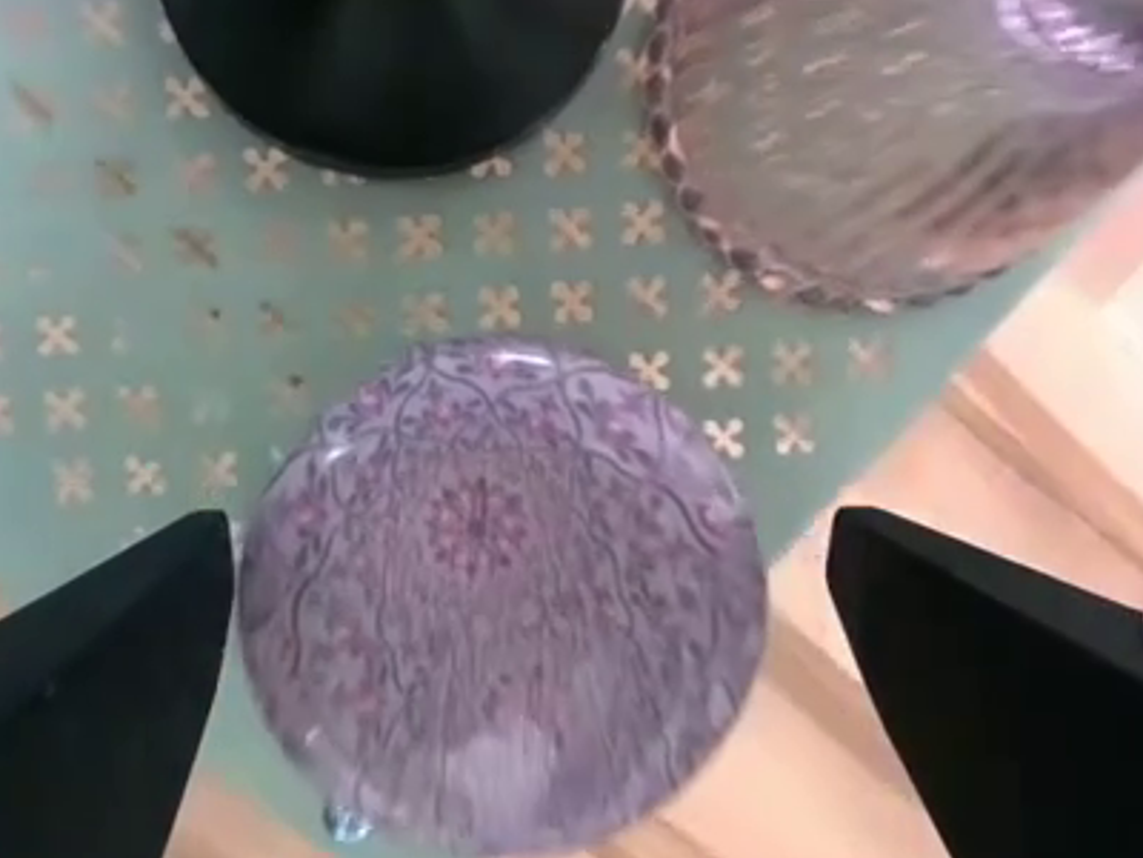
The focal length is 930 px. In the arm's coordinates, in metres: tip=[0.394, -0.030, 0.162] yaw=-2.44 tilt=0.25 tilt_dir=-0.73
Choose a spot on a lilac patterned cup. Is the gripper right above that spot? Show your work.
Lilac patterned cup: pixel (501, 587)
Going straight down, the gripper lands at: (555, 560)
Gap right in the picture: about -0.006 m
Gap up in the picture: about -0.001 m
Picture right, in the arm's axes = (cos(yaw), sin(yaw)) = (cos(-2.44), sin(-2.44)) = (-0.764, -0.645)
Picture up, in the arm's axes = (-sin(yaw), cos(yaw)) = (0.645, -0.764)
Move = gap right * picture right + gap up * picture up = -0.006 * (-0.764, -0.645) + (-0.001) * (0.645, -0.764) = (0.004, 0.005) m
New position = tip + move = (0.394, -0.030) + (0.004, 0.005) = (0.398, -0.025) m
Length of the move = sqrt(0.004^2 + 0.005^2) = 0.006 m
Lined up (within 0.02 m)? 0.006 < 0.02, so yes
